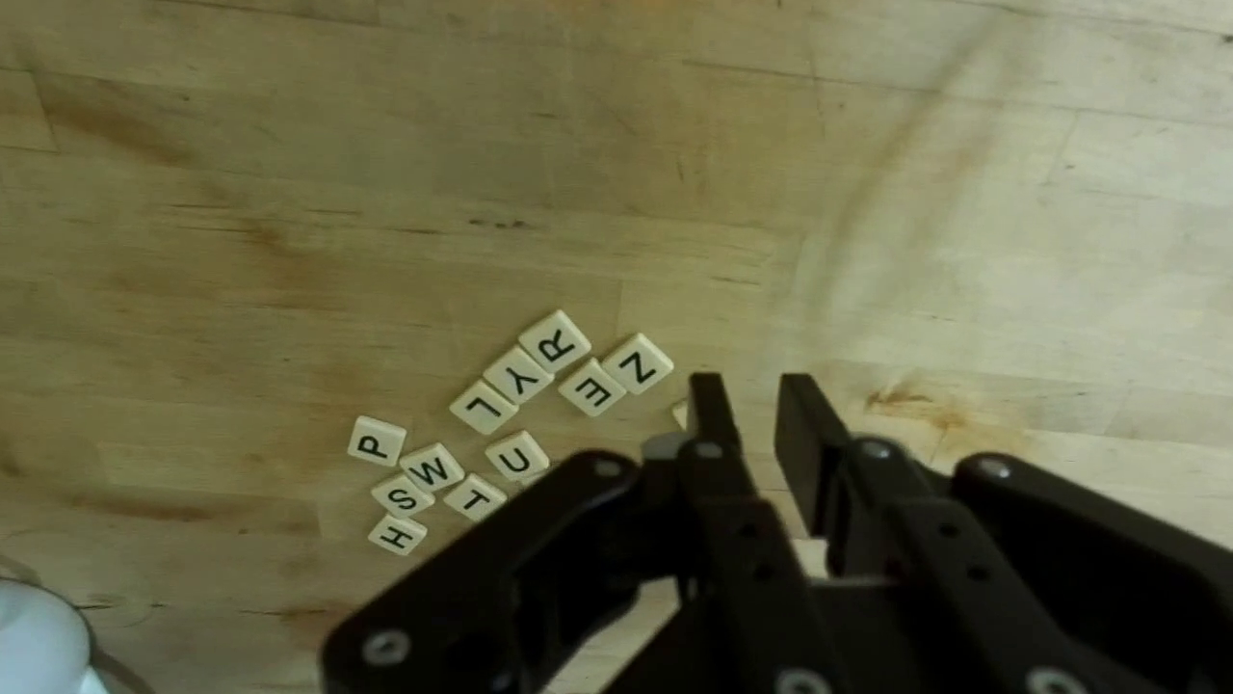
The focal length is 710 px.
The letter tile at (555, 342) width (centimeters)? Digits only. 2.0
